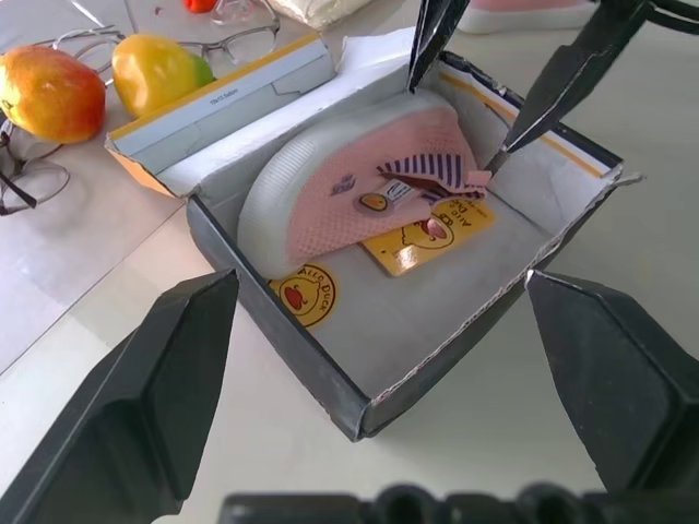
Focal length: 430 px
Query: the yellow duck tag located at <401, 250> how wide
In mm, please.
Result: 23 mm
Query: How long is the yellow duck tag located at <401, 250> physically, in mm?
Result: 79 mm
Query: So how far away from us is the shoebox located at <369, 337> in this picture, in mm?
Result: 236 mm
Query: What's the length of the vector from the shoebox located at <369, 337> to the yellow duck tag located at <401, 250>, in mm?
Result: 56 mm
